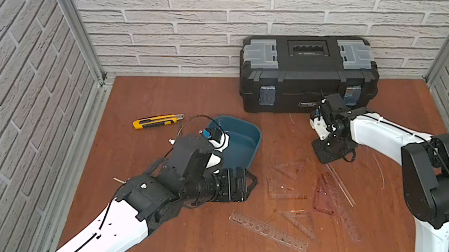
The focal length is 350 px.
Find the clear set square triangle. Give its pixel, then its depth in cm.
(276, 190), 95.4 cm
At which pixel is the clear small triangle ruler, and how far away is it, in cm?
(302, 221), 90.3 cm
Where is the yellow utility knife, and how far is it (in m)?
(154, 120), 1.097 m
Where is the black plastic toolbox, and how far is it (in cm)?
(328, 74), 99.9 cm
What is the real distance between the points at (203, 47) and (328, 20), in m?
0.42
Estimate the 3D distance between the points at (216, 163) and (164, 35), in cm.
65.1
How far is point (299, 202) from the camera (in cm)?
94.0
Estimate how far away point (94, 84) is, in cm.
125.8
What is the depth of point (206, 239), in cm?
87.4
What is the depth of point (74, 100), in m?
1.11
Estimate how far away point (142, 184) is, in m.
0.54
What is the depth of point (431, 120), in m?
1.12
